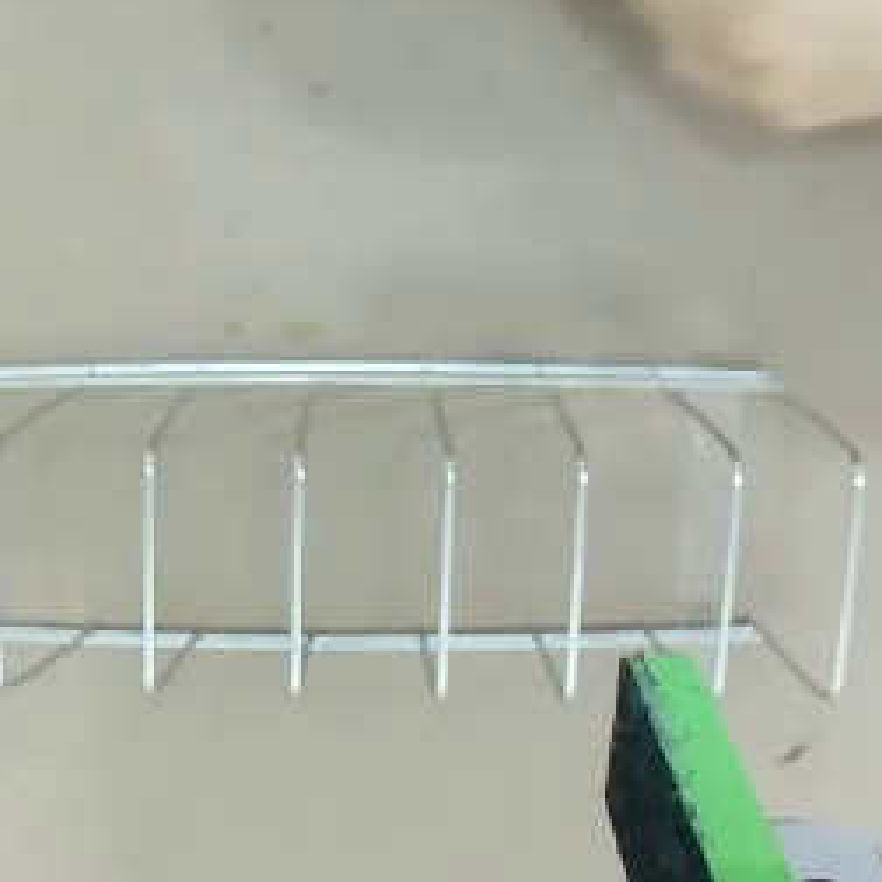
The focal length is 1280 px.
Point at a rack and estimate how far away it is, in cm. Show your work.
Location: (456, 519)
Opposite edges: (308, 365), (308, 687)
Span in the image = 687 - 365 = 322 px
Physical span: about 10.8 cm
Depth = focal length * physical span / span in the image = 1280 * 10.8 / 322 = 42.9 cm
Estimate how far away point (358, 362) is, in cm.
40.8
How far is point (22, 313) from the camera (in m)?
0.415
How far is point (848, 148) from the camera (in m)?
0.385
